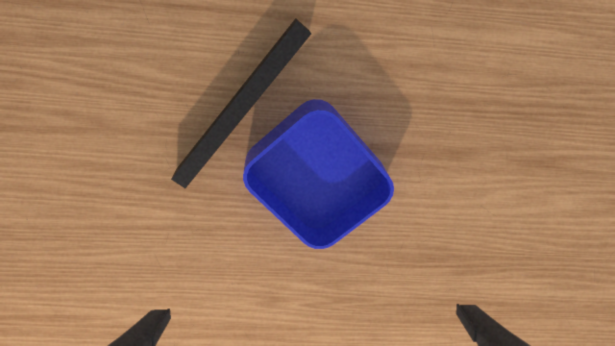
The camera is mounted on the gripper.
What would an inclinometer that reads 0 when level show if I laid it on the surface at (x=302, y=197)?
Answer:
~0°
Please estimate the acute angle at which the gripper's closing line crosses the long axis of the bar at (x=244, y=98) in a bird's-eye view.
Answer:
~48°
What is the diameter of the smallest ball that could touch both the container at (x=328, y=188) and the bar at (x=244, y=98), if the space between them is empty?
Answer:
~2 cm
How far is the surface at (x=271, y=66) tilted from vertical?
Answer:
~90°
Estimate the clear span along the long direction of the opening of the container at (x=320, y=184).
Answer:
~9 cm
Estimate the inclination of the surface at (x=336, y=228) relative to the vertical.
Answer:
~0°
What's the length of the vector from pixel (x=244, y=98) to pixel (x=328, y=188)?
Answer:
~10 cm
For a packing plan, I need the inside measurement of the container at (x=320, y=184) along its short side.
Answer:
~8 cm
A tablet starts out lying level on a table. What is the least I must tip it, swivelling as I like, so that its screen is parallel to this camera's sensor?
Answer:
~24°
